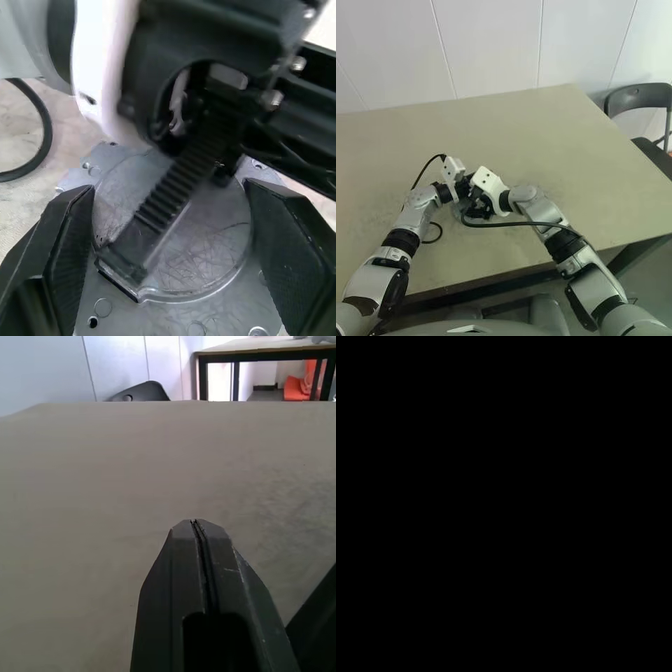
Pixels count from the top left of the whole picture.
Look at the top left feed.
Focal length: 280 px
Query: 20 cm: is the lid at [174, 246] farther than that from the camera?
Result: no
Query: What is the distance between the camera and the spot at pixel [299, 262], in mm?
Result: 68 mm
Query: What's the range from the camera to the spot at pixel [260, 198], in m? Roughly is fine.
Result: 0.09 m
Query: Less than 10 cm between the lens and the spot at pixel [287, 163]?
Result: yes
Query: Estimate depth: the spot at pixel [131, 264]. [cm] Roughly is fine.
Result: 8 cm
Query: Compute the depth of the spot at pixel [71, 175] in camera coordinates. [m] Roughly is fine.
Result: 0.11 m
